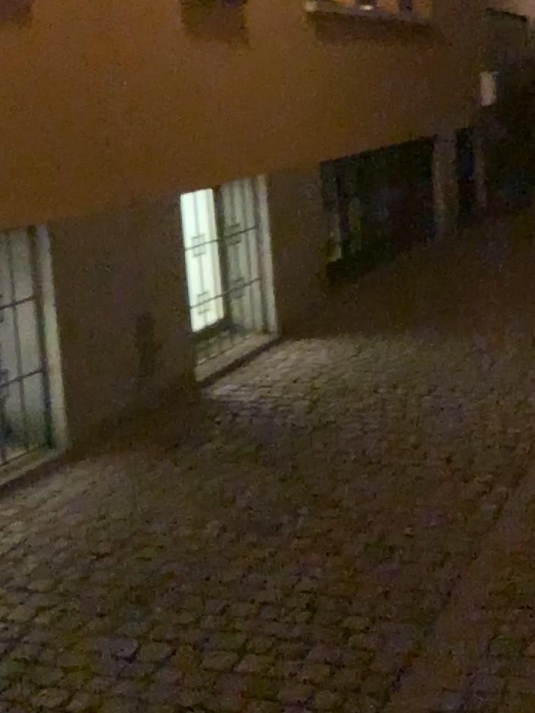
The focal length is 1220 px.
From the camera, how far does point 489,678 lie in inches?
129

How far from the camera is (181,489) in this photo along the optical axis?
4.95 metres

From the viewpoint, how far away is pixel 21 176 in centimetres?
497

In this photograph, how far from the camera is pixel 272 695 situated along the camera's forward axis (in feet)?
10.8

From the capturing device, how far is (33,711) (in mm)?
3304

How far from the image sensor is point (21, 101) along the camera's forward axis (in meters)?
4.93

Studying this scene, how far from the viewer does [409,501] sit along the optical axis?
462 centimetres
